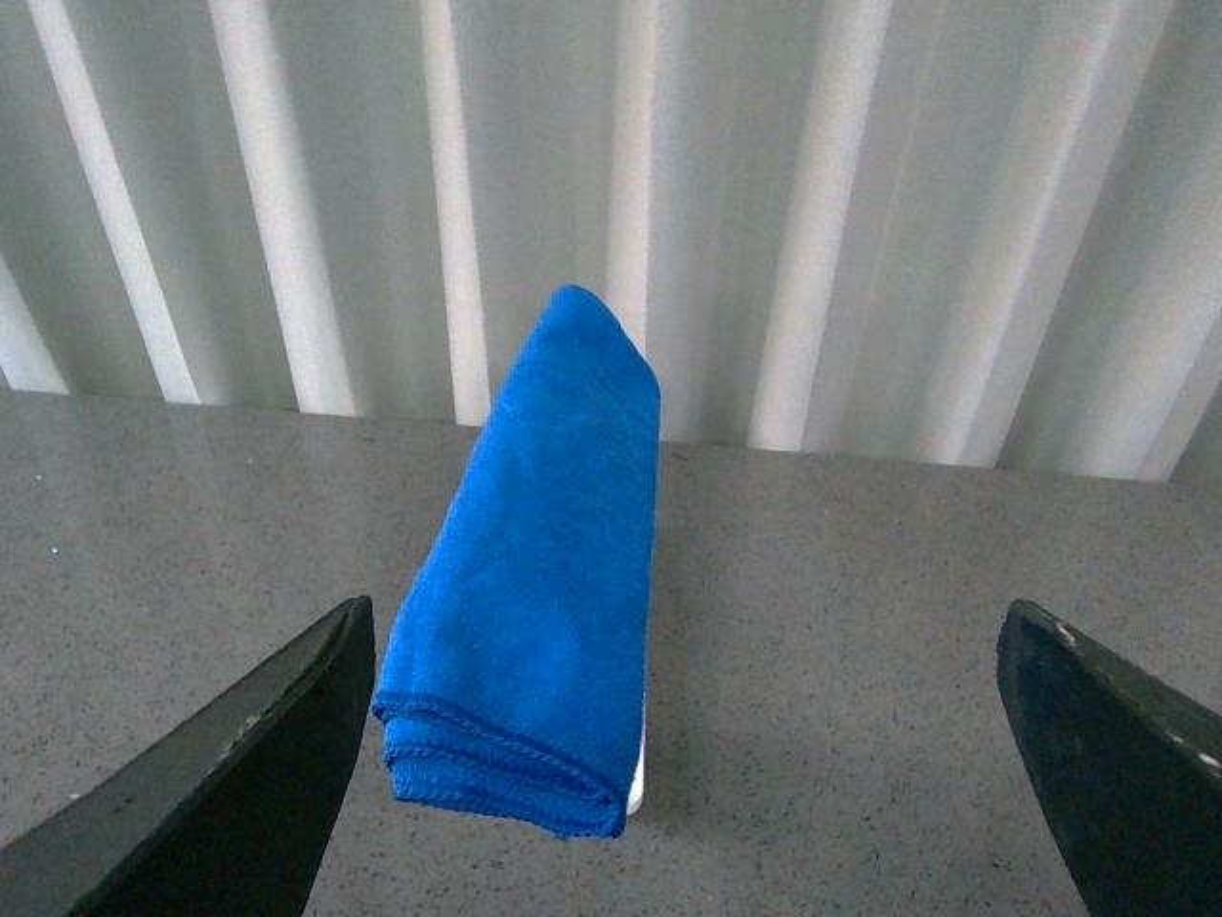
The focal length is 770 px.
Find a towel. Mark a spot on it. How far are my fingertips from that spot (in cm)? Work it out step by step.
Where the fingertips would meet: pixel (677, 630), depth ≈ 10.2 cm
Towel: pixel (533, 575), depth ≈ 31.2 cm
Forward = object depth - fingertip depth = 31.2 - 10.2 = 21.0 cm
Right of the fingertips ≈ -4.0 cm
Down from the fingertips ≈ 2.2 cm
Distance = √(forward² + right² + down²) = √(21.0² + (-4.0)² + 2.2²) = 21.5 cm
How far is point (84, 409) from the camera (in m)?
0.729
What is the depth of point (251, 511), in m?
0.597
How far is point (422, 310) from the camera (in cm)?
69.2
